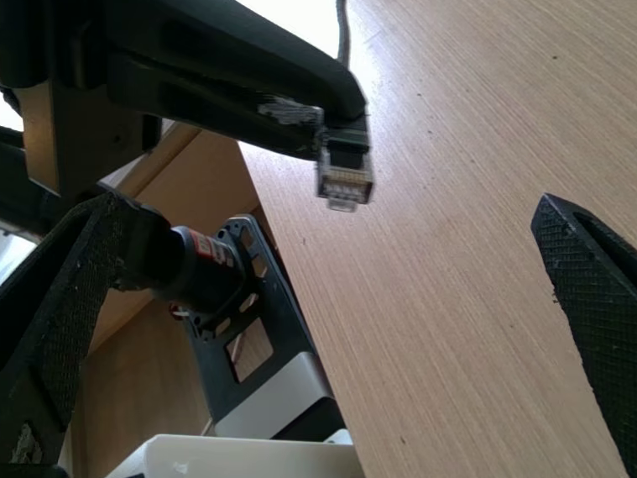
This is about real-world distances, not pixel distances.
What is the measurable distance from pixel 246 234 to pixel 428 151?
0.290 metres

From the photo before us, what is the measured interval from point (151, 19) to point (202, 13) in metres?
0.014

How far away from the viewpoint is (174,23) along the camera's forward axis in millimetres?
136

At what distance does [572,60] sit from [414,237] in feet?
0.518

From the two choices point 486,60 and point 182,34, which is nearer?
point 182,34

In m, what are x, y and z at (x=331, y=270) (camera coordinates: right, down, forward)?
(0.009, 0.025, 0.438)

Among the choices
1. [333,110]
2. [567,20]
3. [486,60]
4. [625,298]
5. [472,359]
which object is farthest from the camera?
[486,60]

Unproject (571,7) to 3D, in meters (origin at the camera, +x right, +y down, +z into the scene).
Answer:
(0.174, -0.160, 0.382)

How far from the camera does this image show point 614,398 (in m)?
0.092

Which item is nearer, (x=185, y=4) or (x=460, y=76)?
(x=185, y=4)

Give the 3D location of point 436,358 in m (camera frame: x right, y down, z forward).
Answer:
(0.075, 0.077, 0.356)

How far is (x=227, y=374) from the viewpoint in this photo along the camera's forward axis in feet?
1.971

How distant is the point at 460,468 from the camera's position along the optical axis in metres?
0.324

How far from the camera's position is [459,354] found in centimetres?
34.8

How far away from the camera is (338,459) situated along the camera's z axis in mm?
435

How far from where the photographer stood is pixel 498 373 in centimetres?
32.9

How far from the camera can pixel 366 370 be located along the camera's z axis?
38.6cm

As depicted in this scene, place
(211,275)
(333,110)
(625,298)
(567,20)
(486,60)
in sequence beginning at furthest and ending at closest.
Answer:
1. (211,275)
2. (486,60)
3. (567,20)
4. (333,110)
5. (625,298)

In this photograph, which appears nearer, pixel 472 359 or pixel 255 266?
pixel 472 359

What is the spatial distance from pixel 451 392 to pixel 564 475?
75 mm

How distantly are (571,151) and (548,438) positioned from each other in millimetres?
173

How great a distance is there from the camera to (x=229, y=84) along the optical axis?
0.473 feet

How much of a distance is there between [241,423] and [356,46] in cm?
39.0
